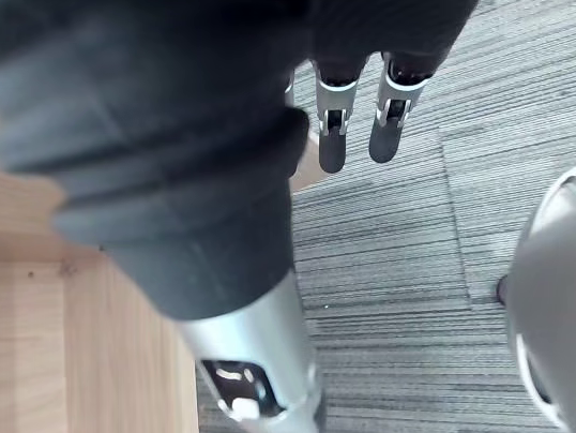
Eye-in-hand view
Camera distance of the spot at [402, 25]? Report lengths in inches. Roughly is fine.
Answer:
3 inches
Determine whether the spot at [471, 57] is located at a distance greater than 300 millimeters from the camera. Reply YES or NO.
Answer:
YES
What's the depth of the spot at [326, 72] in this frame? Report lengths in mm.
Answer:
134 millimeters
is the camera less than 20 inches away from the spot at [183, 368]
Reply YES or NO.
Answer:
NO
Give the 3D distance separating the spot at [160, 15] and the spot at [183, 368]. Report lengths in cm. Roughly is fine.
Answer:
78 centimeters
